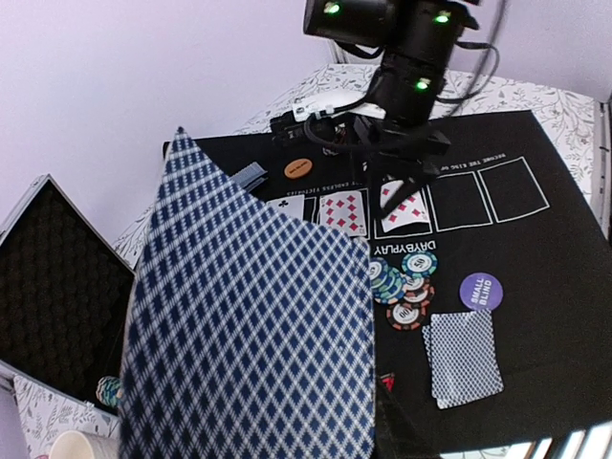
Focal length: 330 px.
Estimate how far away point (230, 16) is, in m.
0.612
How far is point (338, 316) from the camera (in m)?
0.076
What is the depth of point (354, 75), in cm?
74.8
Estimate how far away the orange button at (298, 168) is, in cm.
54.2
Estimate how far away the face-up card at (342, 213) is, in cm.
44.7
